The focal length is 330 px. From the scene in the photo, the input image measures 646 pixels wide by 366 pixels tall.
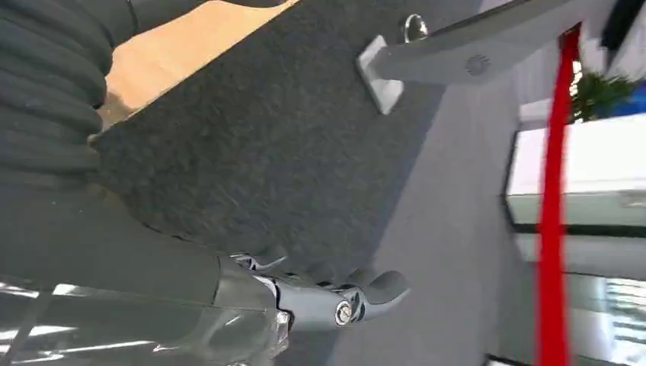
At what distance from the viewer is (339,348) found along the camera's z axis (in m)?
1.427

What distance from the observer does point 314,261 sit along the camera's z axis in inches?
52.81
